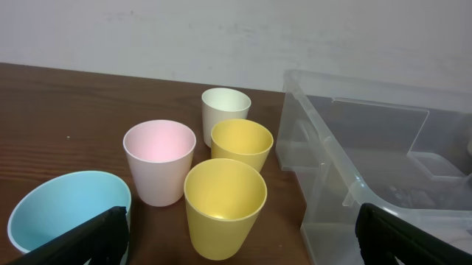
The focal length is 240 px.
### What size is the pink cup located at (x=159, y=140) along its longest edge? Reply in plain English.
From one end to the other, the pink cup located at (x=159, y=140) is roughly 0.097 m.

